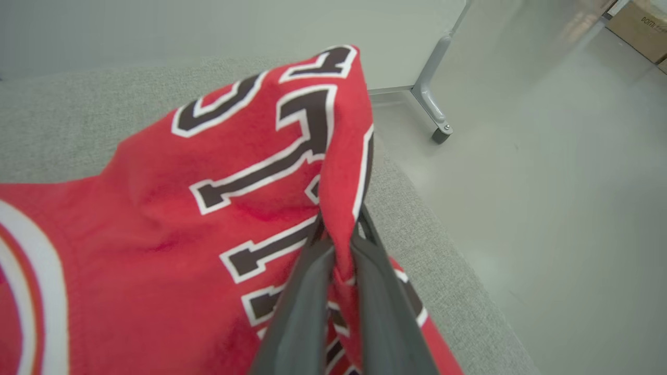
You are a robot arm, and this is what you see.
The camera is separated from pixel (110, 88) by 0.186 m.
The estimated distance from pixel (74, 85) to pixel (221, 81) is 0.105 m.
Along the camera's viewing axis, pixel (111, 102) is 0.180 m out.
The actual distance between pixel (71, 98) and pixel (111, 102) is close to 0.028 m.
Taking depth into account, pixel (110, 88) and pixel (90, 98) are 0.016 m apart.
